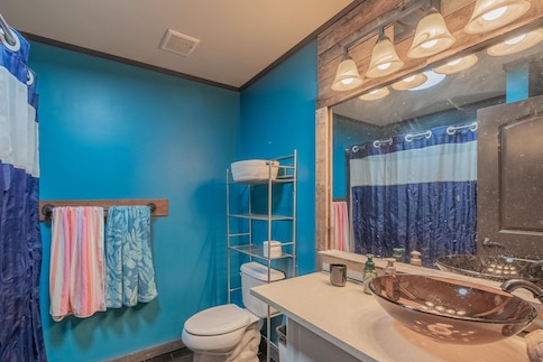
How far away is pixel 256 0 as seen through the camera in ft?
4.84

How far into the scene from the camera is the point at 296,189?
187 cm

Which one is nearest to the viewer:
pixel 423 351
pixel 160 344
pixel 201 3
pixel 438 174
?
pixel 423 351

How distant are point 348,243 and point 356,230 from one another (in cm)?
9

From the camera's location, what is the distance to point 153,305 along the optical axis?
190 cm

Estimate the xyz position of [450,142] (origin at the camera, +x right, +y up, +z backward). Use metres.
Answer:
(0.73, 0.15, -1.20)

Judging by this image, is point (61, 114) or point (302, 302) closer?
point (302, 302)

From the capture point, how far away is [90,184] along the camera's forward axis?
172cm

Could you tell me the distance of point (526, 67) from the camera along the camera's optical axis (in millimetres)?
1049

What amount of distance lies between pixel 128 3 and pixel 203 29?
42cm

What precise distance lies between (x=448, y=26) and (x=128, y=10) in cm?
156

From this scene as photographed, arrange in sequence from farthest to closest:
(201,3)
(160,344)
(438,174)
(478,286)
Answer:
(160,344)
(201,3)
(438,174)
(478,286)

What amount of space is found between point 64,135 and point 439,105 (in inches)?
84.5

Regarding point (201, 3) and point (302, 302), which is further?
point (201, 3)

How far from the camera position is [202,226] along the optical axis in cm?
221

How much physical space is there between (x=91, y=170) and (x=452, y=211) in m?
2.10

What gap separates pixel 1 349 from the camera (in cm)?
91

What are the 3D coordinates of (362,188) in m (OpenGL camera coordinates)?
(0.49, -0.05, -1.51)

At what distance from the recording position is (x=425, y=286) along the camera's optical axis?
105 centimetres

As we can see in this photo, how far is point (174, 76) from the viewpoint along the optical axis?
213cm

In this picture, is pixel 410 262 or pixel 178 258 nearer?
pixel 410 262

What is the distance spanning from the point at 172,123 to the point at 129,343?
174cm

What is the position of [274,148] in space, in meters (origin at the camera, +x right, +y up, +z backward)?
(0.00, 0.24, -2.08)
